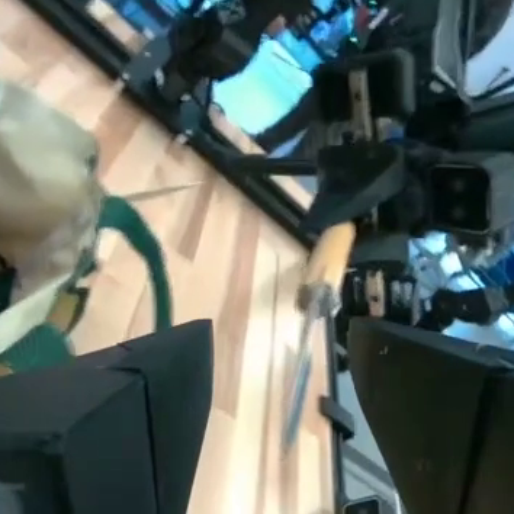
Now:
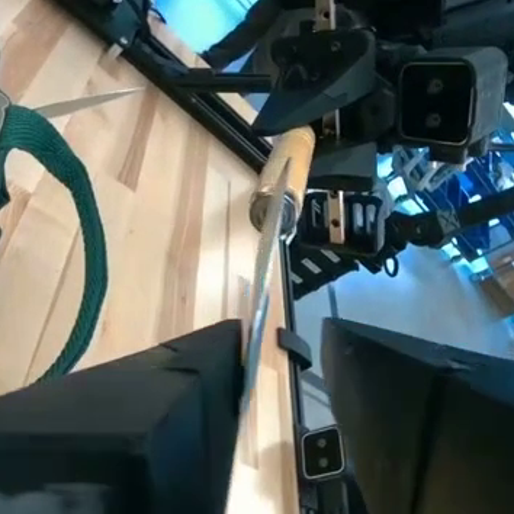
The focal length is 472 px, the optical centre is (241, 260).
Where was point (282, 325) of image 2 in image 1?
[324, 394]
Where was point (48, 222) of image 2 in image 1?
[117, 287]
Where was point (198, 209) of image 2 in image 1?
[248, 280]
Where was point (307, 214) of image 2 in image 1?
[349, 290]
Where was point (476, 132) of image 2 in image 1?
[496, 223]
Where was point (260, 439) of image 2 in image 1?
[300, 506]
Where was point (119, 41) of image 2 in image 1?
[185, 132]
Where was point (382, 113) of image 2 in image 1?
[413, 207]
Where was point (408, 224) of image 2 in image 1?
[454, 301]
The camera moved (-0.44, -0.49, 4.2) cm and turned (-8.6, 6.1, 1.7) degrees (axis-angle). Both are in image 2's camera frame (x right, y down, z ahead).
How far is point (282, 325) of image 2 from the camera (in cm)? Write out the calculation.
Match in image 1: (324, 394)
Lens distortion: small
Without the rotation = (324, 394) rotated by (8.6, -6.1, -1.7) degrees = (274, 317)
Shift in x = 274 - 282 = -8 px, too small to triangulate
Depth by eye ≈ 56.4 cm
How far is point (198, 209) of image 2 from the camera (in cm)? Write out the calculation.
Match in image 1: (248, 280)
Lens distortion: small
Without the rotation = (248, 280) rotated by (8.6, -6.1, -1.7) degrees = (197, 209)
Shift in x = 197 - 198 = -1 px, too small to triangulate
Depth by eye ≈ 55.0 cm
